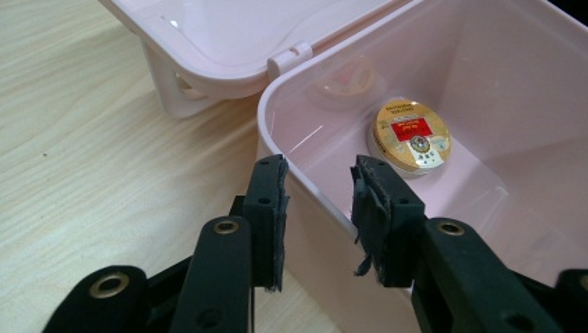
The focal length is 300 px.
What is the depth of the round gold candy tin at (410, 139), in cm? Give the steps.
Actual size ≈ 6.4 cm
Edge pixels: (377, 115), (443, 162)
Size in the image = √((443 - 377)² + (162 - 115)²) = 81 px
Distance = focal length × actual size / size in the image = 300 × 6.4 / 81 = 23.7 cm
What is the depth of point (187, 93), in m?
0.216
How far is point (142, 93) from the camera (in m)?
0.254
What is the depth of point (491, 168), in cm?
27.2
